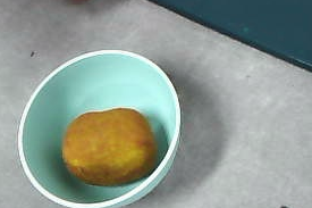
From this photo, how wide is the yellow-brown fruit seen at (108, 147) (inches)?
2.7

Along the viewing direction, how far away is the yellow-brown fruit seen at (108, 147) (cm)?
35.9

